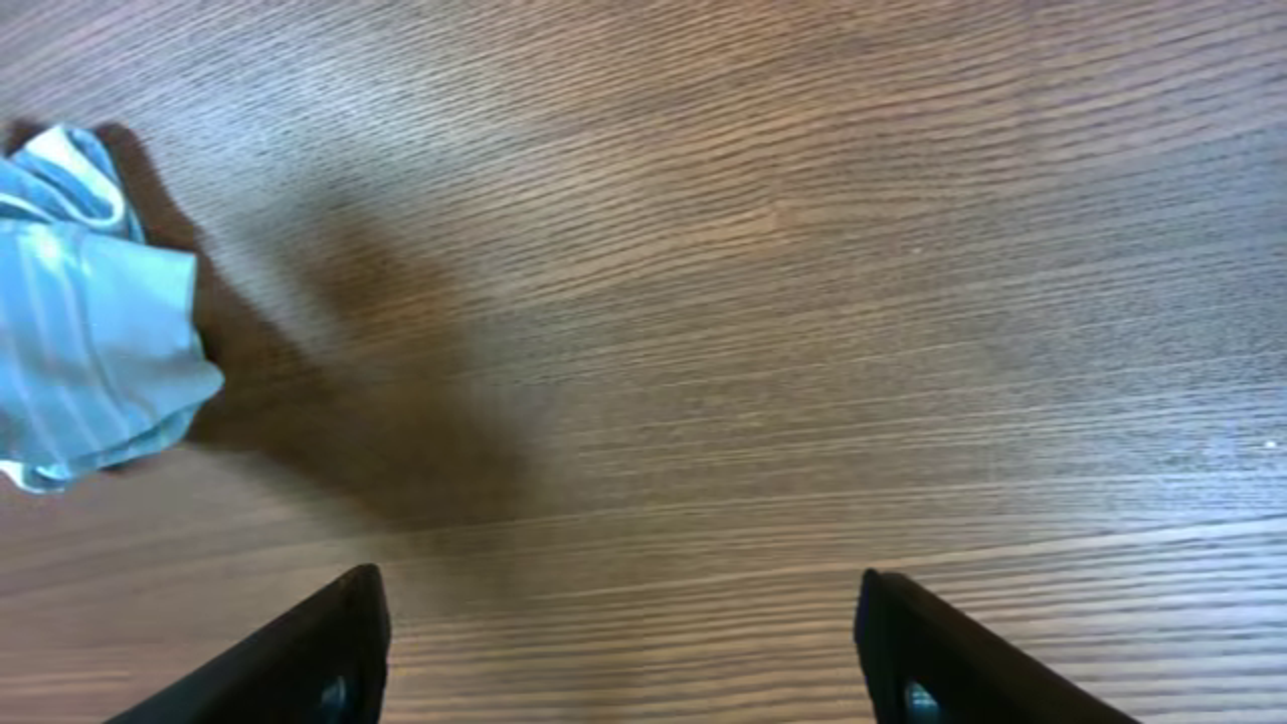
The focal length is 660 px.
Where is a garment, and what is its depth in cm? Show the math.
Location: (109, 379)
Endpoints: (111, 163), (111, 463)
Span in the image = 463 - 163 = 300 px
Actual span: about 11.6 cm
Depth = focal length * actual span / span in the image = 660 * 11.6 / 300 = 25.5 cm
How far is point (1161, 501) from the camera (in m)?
0.208
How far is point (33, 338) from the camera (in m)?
0.230
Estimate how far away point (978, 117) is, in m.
0.186
